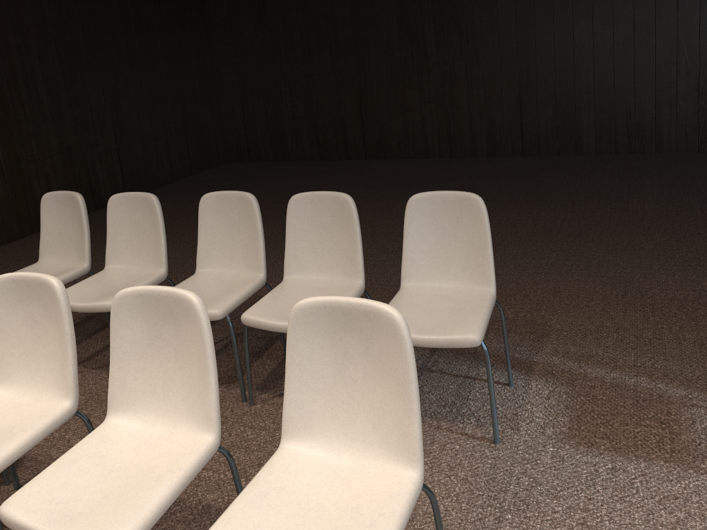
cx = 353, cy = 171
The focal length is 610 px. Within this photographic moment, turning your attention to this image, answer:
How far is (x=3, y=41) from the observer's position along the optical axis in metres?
6.05

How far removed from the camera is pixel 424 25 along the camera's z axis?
7702 millimetres

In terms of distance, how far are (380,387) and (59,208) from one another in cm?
280

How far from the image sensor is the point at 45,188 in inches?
255

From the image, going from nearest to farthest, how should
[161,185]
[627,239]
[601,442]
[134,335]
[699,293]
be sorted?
[134,335] < [601,442] < [699,293] < [627,239] < [161,185]

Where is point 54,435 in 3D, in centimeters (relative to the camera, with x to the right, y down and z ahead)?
(-135, 119, 274)

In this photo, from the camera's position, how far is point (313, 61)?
8.44 meters

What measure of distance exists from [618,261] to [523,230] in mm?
913

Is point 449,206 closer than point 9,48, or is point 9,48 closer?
point 449,206

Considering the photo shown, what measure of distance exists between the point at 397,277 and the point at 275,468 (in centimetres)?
254

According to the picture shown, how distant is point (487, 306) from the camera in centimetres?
249

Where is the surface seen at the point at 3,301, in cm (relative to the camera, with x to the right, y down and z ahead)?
(-129, 48, 223)

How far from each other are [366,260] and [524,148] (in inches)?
149

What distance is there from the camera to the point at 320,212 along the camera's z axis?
9.80 feet

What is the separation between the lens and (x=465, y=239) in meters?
2.71

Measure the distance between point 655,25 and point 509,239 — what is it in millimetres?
3680

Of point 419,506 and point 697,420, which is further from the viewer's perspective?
point 697,420

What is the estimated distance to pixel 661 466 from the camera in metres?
2.16

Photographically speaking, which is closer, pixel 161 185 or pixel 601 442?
pixel 601 442

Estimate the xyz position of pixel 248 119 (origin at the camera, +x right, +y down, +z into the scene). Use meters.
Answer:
(-1.58, -0.78, 9.08)

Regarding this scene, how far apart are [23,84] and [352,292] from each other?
5.07 metres

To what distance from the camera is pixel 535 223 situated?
16.3 feet

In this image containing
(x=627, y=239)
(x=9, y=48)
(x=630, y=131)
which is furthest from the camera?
(x=630, y=131)
